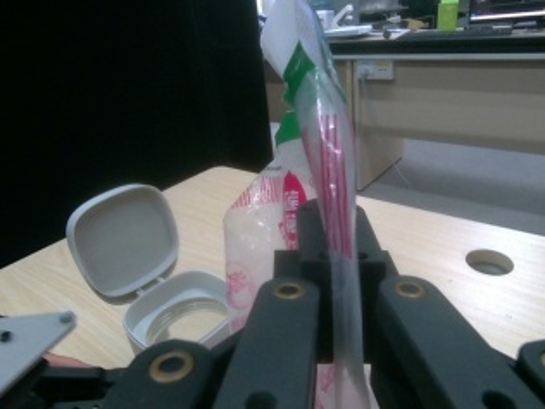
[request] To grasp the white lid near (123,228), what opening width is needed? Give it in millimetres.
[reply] 74 millimetres.
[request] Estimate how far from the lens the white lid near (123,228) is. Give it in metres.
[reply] 0.269 metres.
